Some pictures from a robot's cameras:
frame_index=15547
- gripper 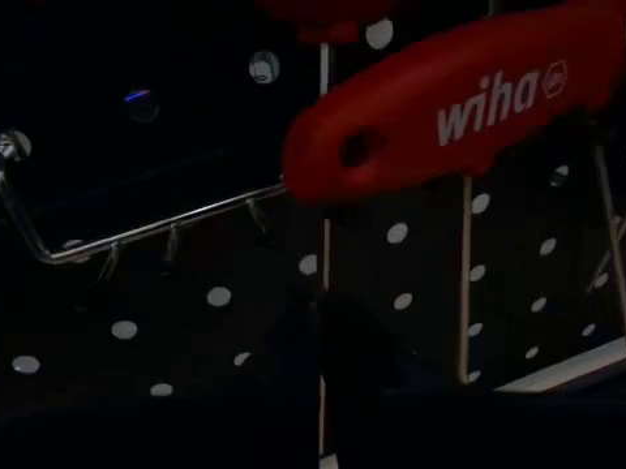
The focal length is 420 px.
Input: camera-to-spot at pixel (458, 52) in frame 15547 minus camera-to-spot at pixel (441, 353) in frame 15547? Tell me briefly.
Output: About -106 millimeters.
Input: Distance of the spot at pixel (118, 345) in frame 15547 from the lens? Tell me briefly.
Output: Roughly 134 millimeters.
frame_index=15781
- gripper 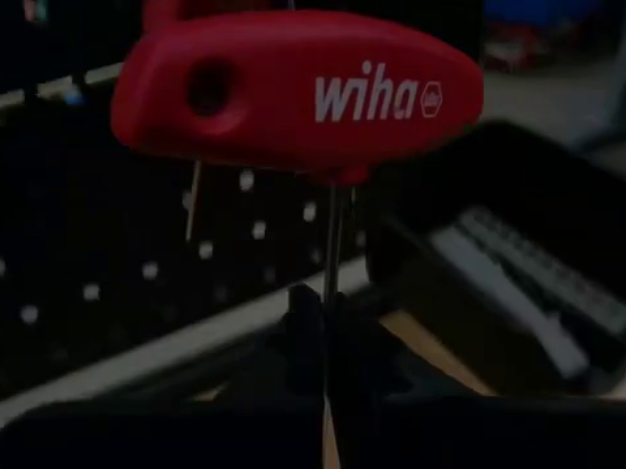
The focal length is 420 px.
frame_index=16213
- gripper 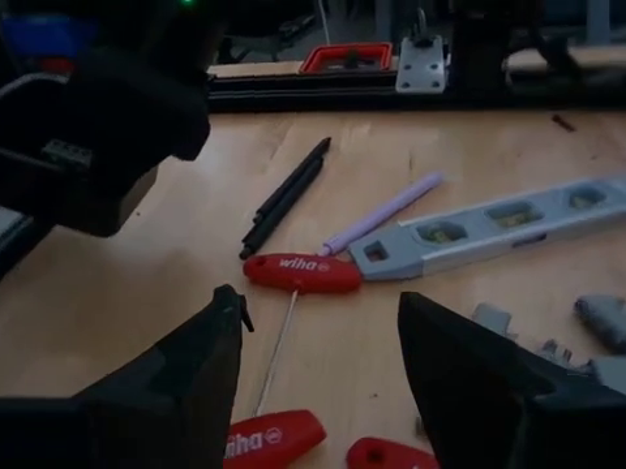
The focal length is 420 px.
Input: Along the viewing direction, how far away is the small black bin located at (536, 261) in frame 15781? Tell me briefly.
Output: Roughly 212 millimeters.
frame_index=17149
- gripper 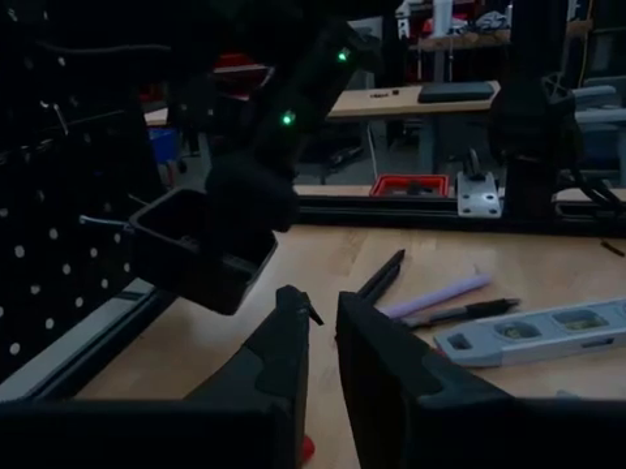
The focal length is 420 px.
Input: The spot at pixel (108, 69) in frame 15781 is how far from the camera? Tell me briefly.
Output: 175 millimeters or so.
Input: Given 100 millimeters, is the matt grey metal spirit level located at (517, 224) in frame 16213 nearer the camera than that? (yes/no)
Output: No
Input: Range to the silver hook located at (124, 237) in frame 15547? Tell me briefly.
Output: About 112 millimeters.
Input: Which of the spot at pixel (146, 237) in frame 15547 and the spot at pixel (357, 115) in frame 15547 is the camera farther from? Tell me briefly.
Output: The spot at pixel (146, 237) in frame 15547, it's more distant.
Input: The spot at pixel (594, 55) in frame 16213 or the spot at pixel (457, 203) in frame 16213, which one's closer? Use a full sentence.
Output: The spot at pixel (457, 203) in frame 16213 is closer to the camera.
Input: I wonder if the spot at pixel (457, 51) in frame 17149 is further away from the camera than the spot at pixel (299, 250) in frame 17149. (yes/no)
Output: Yes
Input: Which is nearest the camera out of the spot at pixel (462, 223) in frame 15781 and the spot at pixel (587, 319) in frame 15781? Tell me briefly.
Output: That's the spot at pixel (587, 319) in frame 15781.
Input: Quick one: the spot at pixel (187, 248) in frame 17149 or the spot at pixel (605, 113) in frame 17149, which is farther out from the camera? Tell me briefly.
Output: My answer is the spot at pixel (605, 113) in frame 17149.
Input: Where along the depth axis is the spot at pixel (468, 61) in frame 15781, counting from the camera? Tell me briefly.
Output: Maybe 84 millimeters.
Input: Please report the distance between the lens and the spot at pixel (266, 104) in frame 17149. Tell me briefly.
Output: 310 millimeters or so.
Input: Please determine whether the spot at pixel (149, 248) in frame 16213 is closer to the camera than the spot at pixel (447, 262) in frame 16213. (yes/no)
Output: No
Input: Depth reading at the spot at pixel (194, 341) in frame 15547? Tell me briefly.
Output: Maybe 143 millimeters.
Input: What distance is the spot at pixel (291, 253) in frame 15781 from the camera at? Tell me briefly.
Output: The depth is 263 millimeters.
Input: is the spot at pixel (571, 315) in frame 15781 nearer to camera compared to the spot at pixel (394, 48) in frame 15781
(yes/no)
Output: No
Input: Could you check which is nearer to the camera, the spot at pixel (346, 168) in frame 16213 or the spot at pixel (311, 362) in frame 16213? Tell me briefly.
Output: The spot at pixel (311, 362) in frame 16213, I think.
